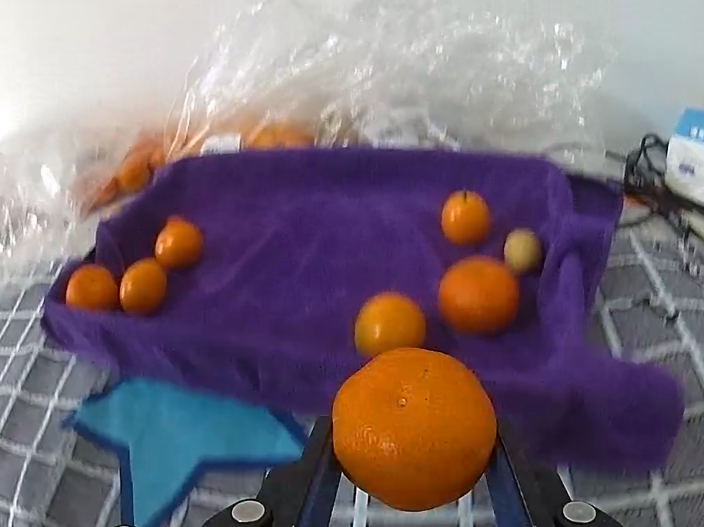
### Which way would you flick the smaller orange at (144, 282), left or right from the camera's view, to widen its gap to the pale yellow fruit at (524, 248)?
[1] left [2] right
[1]

### Would lifting the pale yellow fruit at (524, 248) straight up in the picture leave it on the right side of the image?
[1] yes [2] no
[1]

### To nest the large orange at (414, 416) onto the smaller orange at (144, 282), which horizontal direction must the large orange at (414, 416) move as the camera sees it: left or right?
[1] left [2] right
[1]

### Is it false that the large orange at (414, 416) is closer to the camera than the pale yellow fruit at (524, 248)?
[1] no [2] yes
[1]

### Zoomed in at the bottom of this image and scrolling up, which of the pale yellow fruit at (524, 248) or the large orange at (414, 416) comes into view first?
[1] the pale yellow fruit [2] the large orange
[2]

